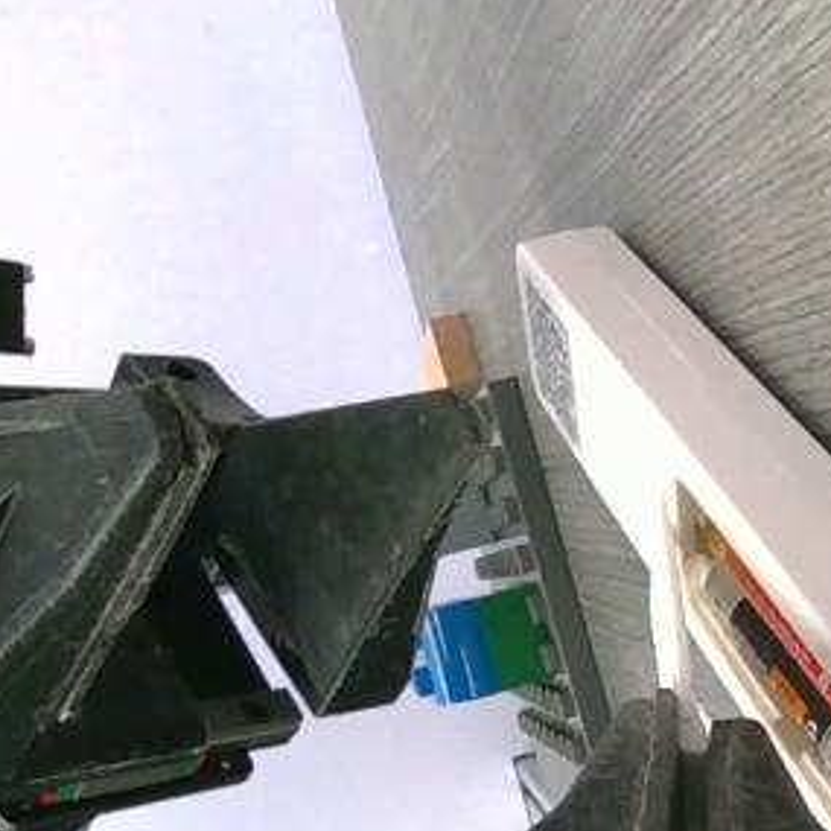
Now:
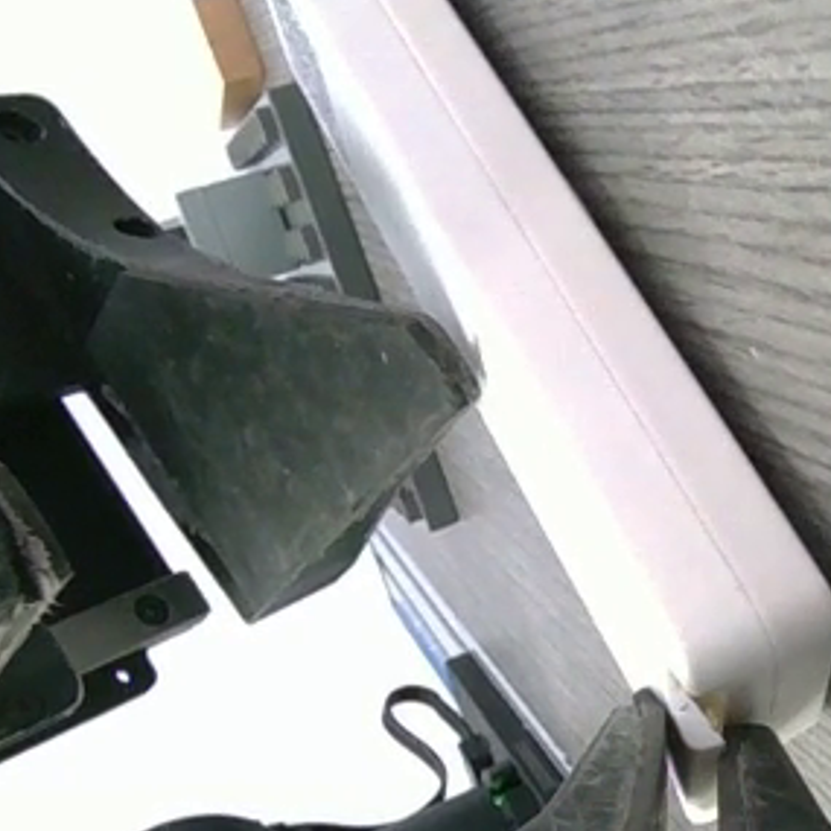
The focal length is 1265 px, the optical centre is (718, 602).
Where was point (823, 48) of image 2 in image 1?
out of view
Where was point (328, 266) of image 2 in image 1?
[524, 531]
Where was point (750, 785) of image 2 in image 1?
on the gripper
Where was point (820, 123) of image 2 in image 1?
out of view
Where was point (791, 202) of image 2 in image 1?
out of view
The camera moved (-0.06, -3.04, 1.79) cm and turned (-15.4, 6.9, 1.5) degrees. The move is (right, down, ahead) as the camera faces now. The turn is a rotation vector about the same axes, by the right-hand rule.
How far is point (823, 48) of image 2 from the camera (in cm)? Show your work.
In image 1: out of view, so can't triangulate
Depth: about 10.4 cm
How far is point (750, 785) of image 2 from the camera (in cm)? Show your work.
In image 1: it moves with the camera, so can't triangulate
Depth: about 11.7 cm
